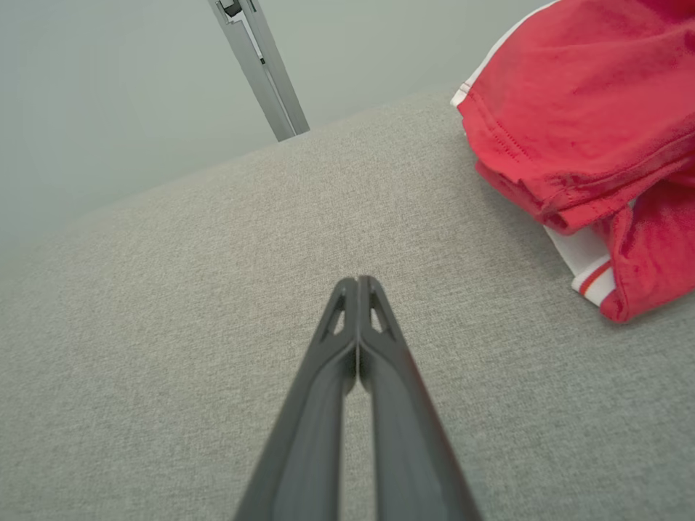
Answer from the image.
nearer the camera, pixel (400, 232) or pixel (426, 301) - Pixel (426, 301)
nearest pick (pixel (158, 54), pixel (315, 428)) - Pixel (315, 428)
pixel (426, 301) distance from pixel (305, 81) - 63 cm
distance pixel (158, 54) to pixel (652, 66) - 72 cm
